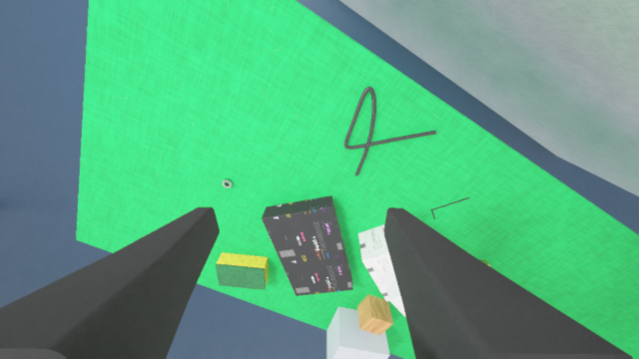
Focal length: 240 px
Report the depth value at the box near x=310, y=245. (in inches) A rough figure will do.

19in.

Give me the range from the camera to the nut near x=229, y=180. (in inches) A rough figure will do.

18in.

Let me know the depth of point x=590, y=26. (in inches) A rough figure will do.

10in.

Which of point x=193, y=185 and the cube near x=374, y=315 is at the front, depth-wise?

Point x=193, y=185.

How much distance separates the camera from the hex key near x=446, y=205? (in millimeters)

461mm.

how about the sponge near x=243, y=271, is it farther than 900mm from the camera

No.

